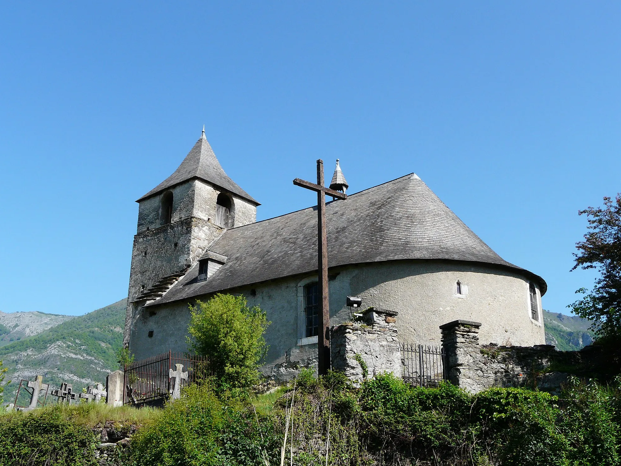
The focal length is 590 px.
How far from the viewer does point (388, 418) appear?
11388mm

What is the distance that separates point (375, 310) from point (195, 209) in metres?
16.7

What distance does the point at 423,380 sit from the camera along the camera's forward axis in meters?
13.6

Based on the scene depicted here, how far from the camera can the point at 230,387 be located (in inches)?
666

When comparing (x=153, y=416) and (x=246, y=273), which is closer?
(x=153, y=416)

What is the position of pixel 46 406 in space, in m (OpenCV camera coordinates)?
(-6.35, 4.16, 14.17)

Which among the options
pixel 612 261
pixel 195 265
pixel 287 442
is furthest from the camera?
pixel 195 265

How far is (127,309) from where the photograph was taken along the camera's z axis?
28.7 meters

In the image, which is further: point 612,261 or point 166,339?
point 166,339

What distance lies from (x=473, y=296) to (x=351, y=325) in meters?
6.81

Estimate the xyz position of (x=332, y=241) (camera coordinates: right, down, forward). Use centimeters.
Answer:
(82, 32, 2163)

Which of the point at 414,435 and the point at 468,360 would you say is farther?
the point at 468,360

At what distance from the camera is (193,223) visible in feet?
91.4

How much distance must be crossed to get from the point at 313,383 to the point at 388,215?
1000 cm

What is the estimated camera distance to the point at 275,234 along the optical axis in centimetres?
2537

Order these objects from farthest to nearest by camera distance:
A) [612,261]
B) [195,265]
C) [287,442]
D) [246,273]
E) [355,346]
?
[195,265], [246,273], [612,261], [355,346], [287,442]

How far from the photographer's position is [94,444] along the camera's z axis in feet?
41.0

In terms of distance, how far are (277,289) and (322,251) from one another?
708 cm

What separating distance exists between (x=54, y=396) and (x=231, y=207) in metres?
13.2

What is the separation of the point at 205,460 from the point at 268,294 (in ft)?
34.4

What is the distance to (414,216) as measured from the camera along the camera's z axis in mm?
20340

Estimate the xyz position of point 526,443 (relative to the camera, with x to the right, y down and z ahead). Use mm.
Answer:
(3359, 3279, 9198)

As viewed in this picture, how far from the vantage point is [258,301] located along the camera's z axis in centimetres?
2139
